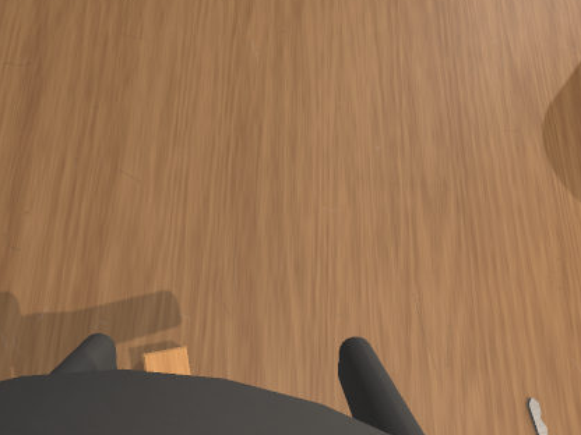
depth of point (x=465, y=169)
31.3 cm
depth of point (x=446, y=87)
33.5 cm
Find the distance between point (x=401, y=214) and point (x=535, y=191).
10.1 cm
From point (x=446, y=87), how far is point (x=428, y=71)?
1.7 cm
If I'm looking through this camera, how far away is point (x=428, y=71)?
33.7 cm
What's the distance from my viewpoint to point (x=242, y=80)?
29.9 cm
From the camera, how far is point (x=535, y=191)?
32.0 cm
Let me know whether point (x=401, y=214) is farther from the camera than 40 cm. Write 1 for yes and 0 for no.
0
